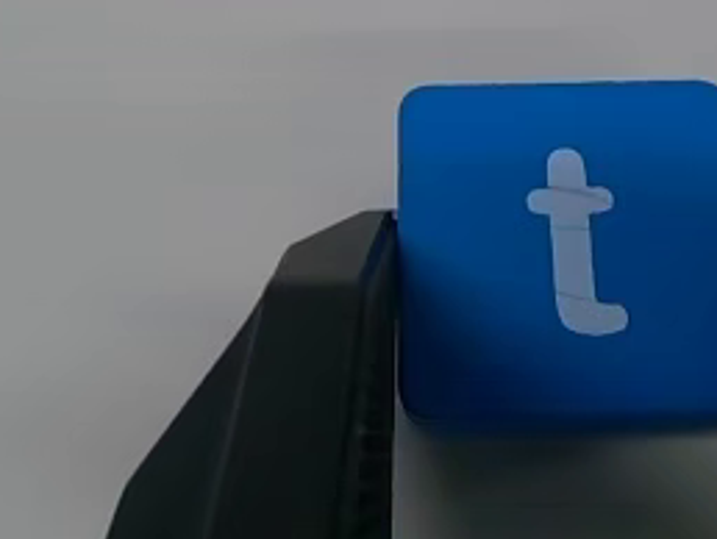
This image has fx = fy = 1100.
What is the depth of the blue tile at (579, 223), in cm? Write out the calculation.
Actual span: about 3.1 cm
Endpoints: (576, 83), (584, 427)
Span in pixels = sqrt((584 - 576)^2 + (427 - 83)^2) = 344 px
Depth = focal length * actual span / span in pixels = 1100 * 3.1 / 344 = 9.9 cm
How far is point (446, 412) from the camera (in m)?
0.090
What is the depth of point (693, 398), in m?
0.090
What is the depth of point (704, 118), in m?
0.099
